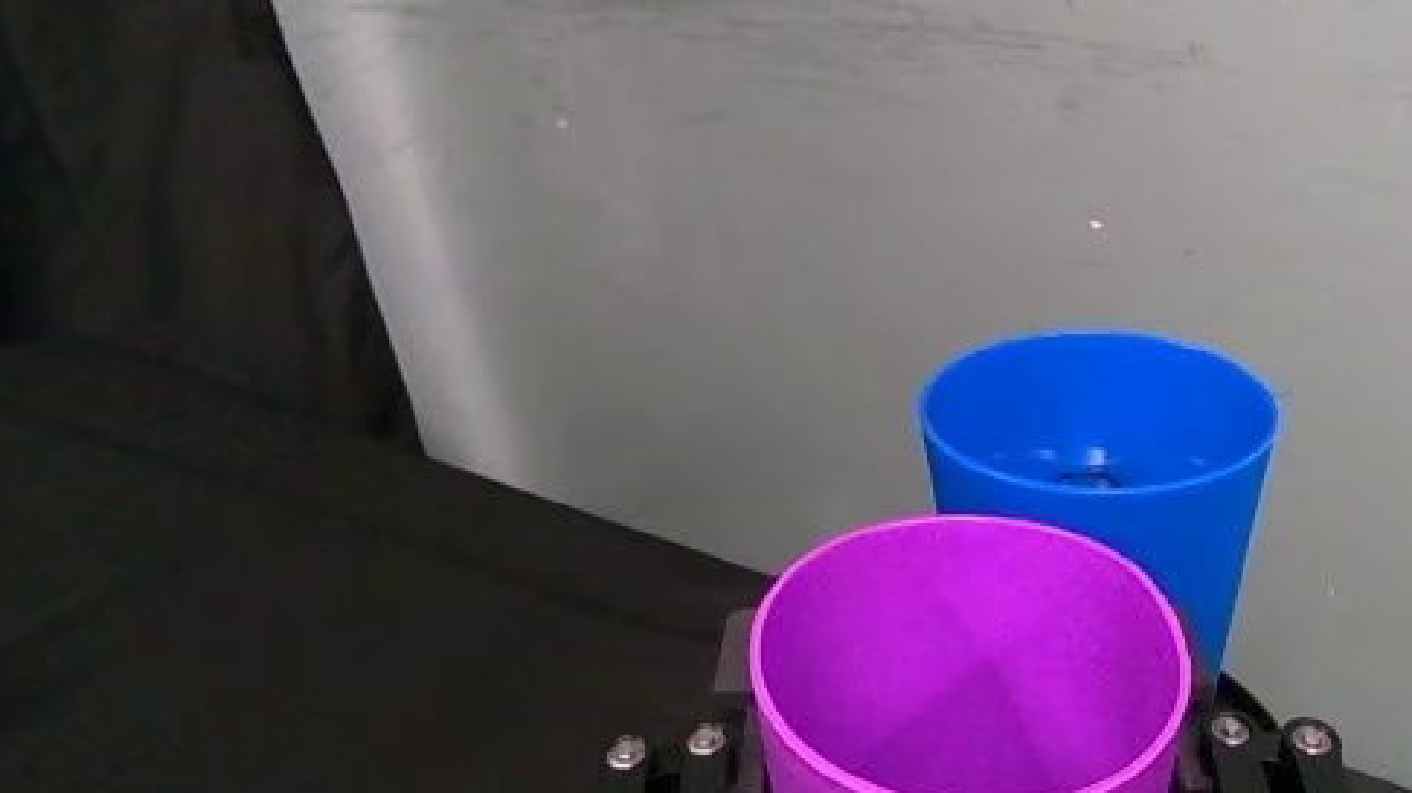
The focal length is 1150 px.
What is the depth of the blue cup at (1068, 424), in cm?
20.9
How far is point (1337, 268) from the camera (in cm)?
58.2
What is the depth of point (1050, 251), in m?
0.66
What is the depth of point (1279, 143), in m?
0.57
